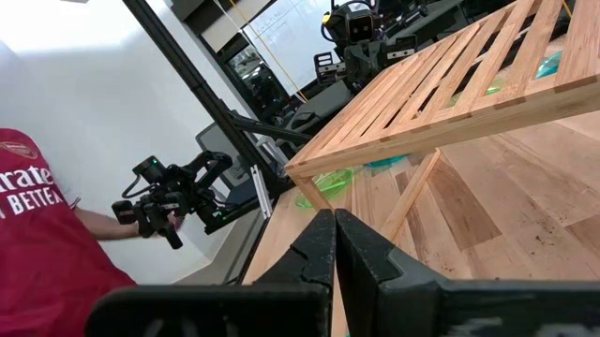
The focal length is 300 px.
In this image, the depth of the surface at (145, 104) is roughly 8 ft.
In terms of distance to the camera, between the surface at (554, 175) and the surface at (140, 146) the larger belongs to the surface at (140, 146).
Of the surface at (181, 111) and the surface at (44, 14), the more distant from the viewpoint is the surface at (181, 111).
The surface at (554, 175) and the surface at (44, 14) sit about 10 ft from each other.
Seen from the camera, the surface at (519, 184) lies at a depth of 1 ft.
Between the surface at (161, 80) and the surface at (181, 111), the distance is 1 ft.
